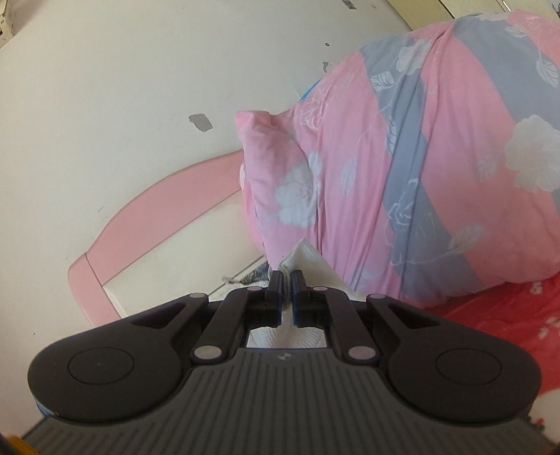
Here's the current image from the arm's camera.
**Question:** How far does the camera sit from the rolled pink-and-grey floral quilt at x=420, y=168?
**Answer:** 32.3 centimetres

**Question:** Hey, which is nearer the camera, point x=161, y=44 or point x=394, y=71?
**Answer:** Point x=394, y=71

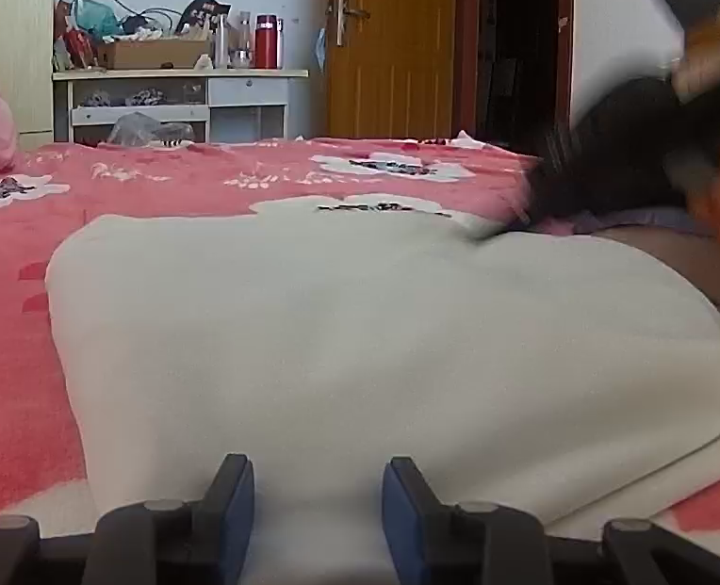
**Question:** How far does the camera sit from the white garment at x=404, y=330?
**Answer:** 18.6 centimetres

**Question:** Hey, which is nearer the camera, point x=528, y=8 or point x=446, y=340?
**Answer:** Point x=446, y=340

